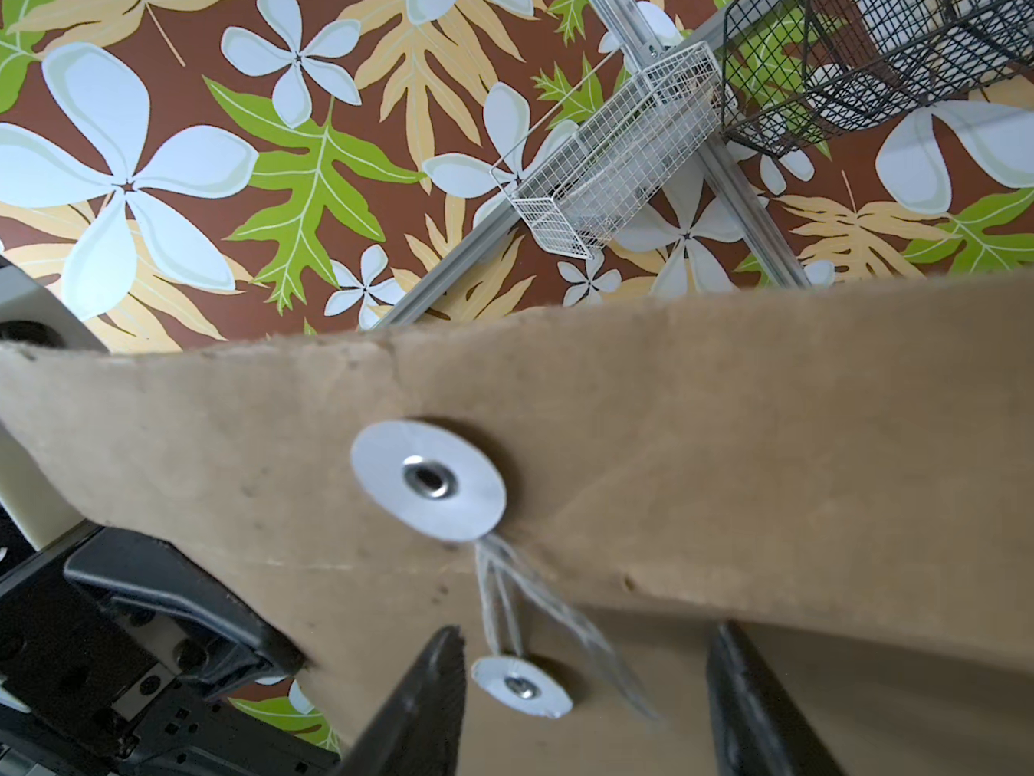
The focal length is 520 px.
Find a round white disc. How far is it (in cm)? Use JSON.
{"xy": [424, 472], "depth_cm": 8.4}
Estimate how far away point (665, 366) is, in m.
0.066
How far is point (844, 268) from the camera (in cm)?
77.4
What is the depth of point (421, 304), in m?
0.673
